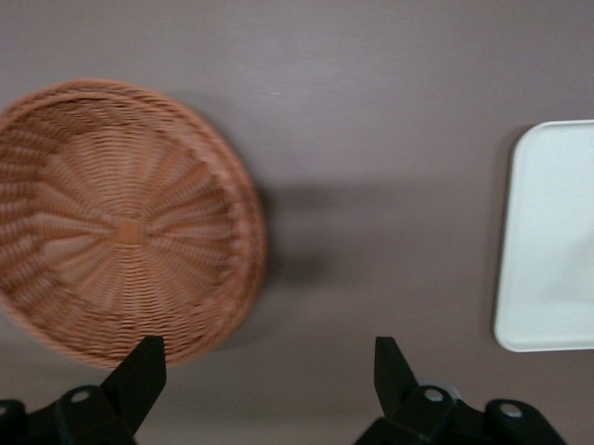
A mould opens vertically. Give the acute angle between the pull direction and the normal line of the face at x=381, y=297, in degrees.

About 0 degrees.

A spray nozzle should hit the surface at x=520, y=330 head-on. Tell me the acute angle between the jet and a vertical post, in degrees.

About 1 degree.

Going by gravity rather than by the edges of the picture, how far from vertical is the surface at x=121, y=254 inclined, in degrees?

About 88 degrees.

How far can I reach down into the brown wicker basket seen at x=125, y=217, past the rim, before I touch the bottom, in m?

About 0.04 metres.

